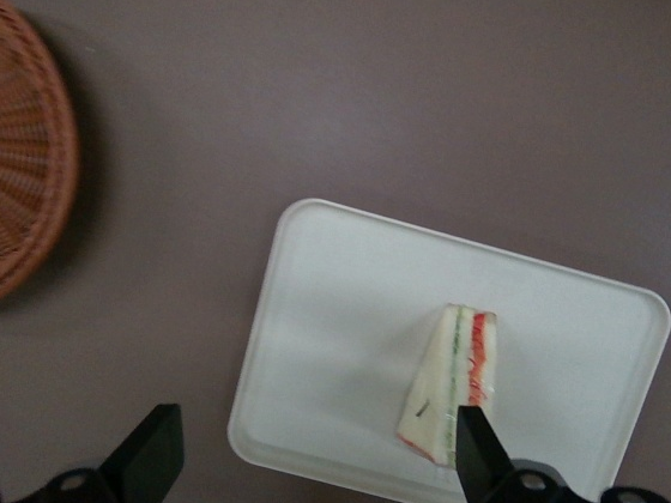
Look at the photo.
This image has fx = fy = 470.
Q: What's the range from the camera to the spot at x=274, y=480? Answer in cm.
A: around 45.8 centimeters
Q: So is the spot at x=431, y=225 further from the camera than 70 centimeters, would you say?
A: no
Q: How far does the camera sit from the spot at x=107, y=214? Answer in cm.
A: around 44.0 centimeters
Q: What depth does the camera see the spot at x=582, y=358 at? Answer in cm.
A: around 42.6 centimeters
